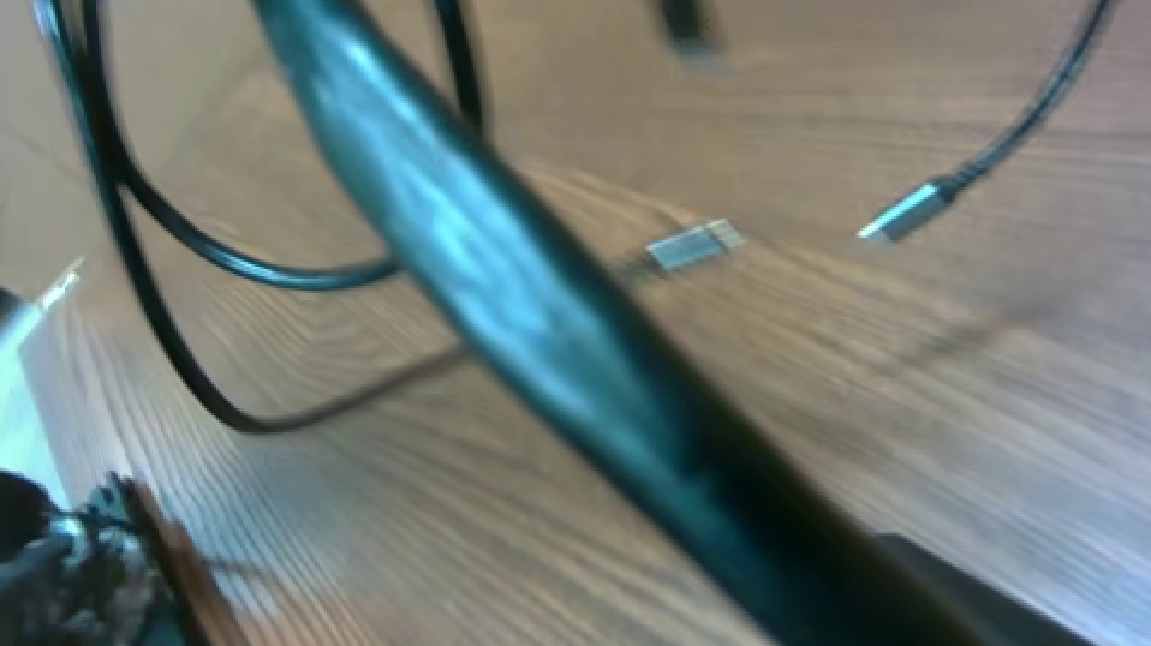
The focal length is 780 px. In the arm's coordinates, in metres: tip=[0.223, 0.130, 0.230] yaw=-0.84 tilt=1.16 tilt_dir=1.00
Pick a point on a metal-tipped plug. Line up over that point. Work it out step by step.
Metal-tipped plug: pixel (928, 200)
Where the gripper would land: below the picture
Gap right in the picture ≈ 0.082 m
Gap up in the picture ≈ 0.222 m
Picture right, in the arm's axes = (cos(yaw), sin(yaw)) = (cos(-0.84), sin(-0.84)) = (0.667, -0.745)
Picture up, in the arm's axes = (-sin(yaw), cos(yaw)) = (0.745, 0.667)
Move = gap right * picture right + gap up * picture up = 0.082 * (0.667, -0.745) + 0.222 * (0.745, 0.667) = (0.220, 0.087) m
Goal = tip + move = (0.223, 0.130) + (0.220, 0.087) = (0.443, 0.217) m
Length of the move = sqrt(0.220^2 + 0.087^2) = 0.237 m
Lined up to begin with (within 0.02 m)? 0.237 >= 0.02, so no
